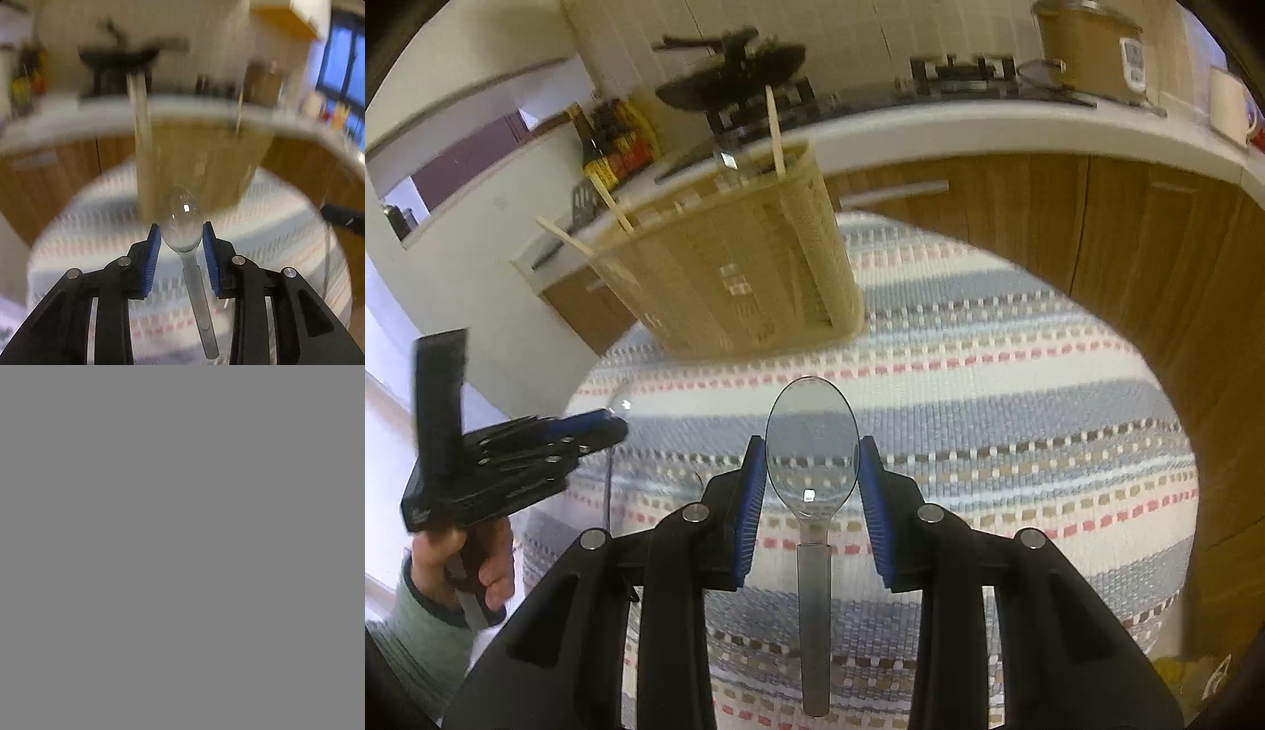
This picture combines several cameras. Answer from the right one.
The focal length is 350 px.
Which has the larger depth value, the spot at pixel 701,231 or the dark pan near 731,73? dark pan near 731,73
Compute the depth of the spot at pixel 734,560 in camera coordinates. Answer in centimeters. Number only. 6.5
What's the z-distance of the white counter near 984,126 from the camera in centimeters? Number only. 29.4
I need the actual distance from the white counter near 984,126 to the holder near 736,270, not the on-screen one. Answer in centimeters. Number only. 33.6
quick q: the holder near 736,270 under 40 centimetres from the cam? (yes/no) Yes.
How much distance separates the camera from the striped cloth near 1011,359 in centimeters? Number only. 21.4
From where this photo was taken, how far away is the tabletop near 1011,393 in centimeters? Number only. 20.0
